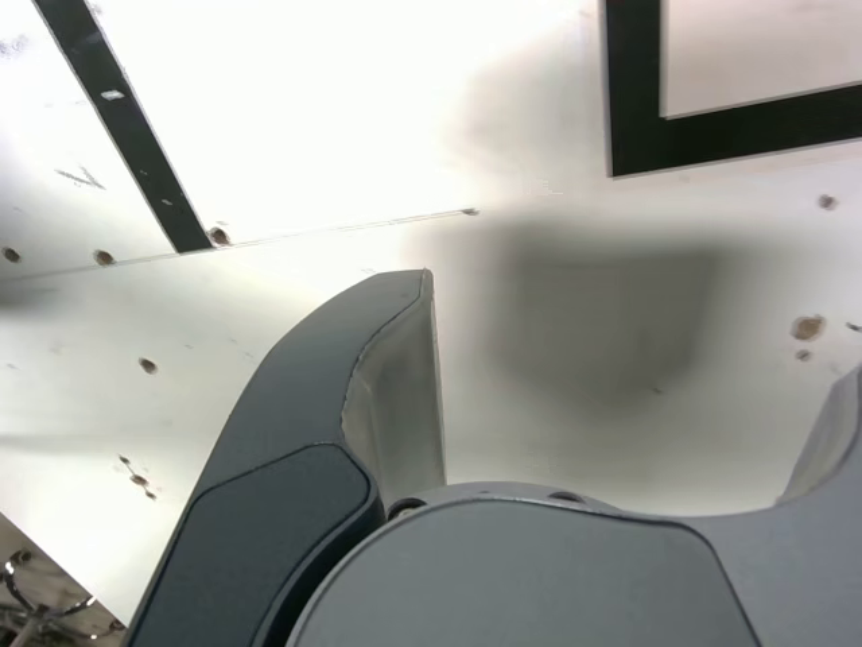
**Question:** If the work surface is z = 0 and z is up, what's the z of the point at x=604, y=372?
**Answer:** 0.0 cm.

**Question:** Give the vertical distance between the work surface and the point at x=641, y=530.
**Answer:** 15.8 cm.

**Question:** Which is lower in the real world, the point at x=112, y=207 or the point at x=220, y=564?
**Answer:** The point at x=112, y=207.

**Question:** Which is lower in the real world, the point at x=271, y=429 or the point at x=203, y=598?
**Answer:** The point at x=271, y=429.

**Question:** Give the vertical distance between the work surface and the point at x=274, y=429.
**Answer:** 14.3 cm.

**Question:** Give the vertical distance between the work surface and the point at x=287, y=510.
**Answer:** 15.7 cm.

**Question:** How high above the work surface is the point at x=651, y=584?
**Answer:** 16.4 cm.

